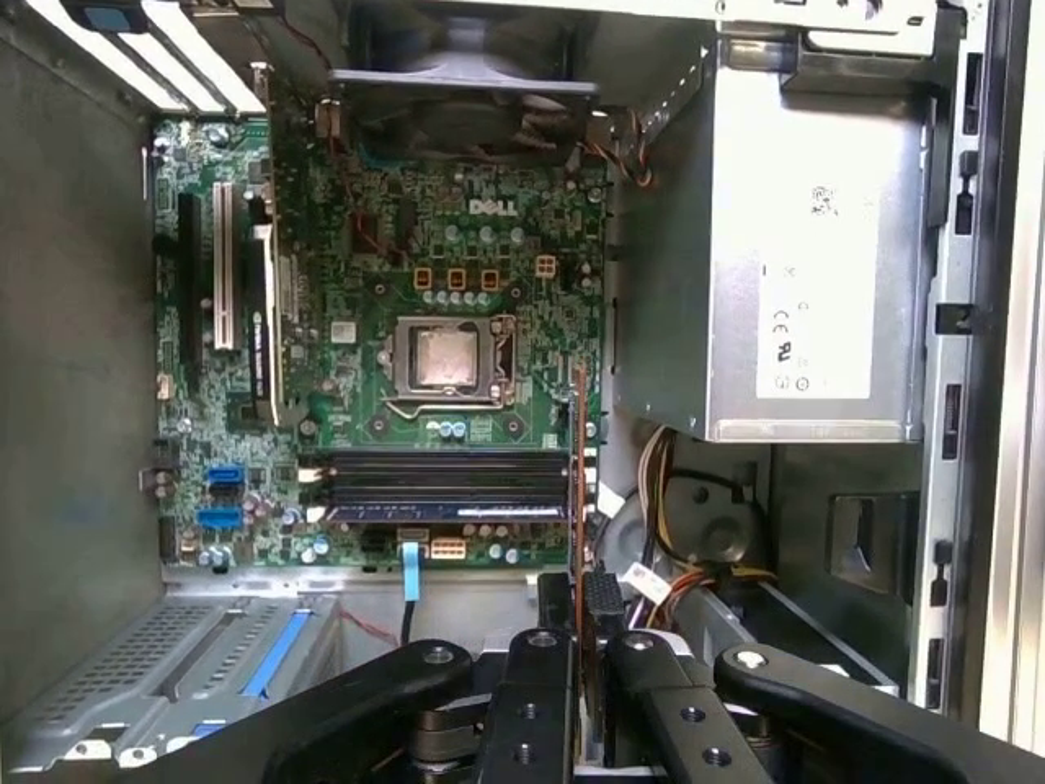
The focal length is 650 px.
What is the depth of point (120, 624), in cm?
31.9
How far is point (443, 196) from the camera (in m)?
0.354
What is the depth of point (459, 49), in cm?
21.4
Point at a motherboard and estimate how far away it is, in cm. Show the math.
Location: (379, 327)
Opposite edges: (157, 328), (603, 332)
Apparent size = sqrt((603 - 157)**2 + (332 - 328)**2) = 446 px
True size ~ 24.4 cm
Distance = focal length * true size / apparent size = 650 * 24.4 / 446 = 35.6 cm
